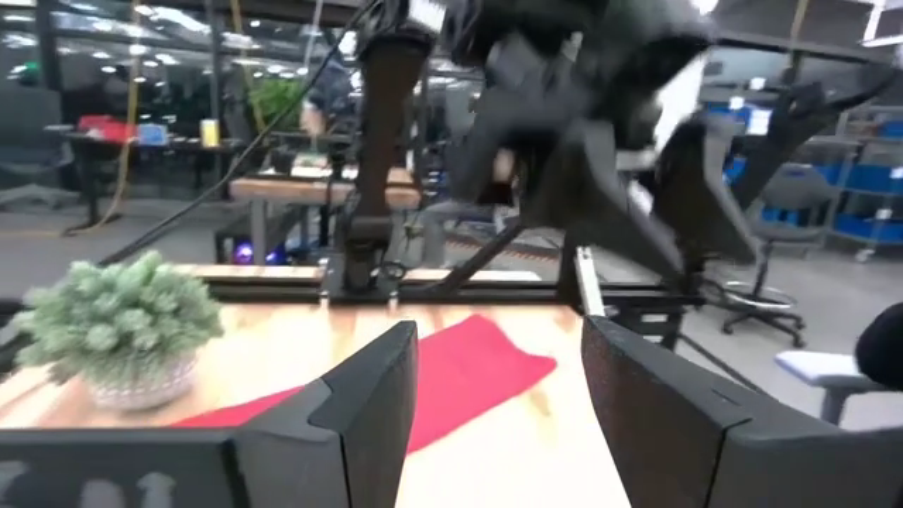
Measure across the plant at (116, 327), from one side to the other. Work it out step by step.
Physical span ≈ 10.5 cm
Edge pixels: (109, 267), (124, 383)
Apparent span = sqrt((124 - 109)^2 + (383 - 267)^2) = 117 px
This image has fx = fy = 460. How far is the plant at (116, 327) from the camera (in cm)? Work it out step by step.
Depth = focal length * physical span / apparent span = 460 * 10.5 / 117 = 41.3 cm
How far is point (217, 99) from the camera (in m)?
3.895
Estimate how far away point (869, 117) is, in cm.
436.2
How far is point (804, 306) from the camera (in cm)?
333.0
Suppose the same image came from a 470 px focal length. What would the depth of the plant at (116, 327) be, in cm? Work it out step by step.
Depth = focal length * physical span / apparent span = 470 * 10.5 / 117 = 42.2 cm
